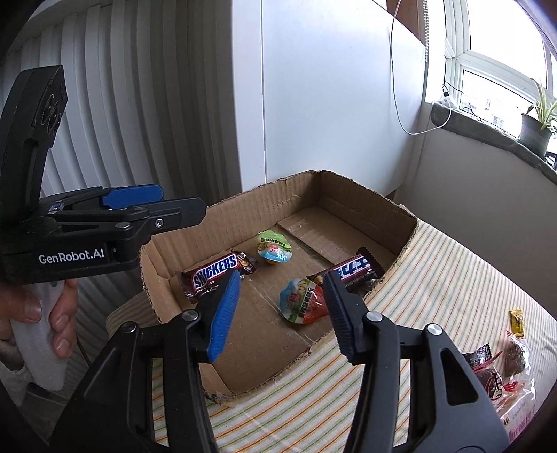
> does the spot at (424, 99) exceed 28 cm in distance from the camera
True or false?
true
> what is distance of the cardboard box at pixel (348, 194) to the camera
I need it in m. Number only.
0.276
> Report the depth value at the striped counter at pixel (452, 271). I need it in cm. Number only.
21.3
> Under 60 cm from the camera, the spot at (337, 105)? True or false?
true
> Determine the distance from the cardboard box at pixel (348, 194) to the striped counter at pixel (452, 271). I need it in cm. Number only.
18.5
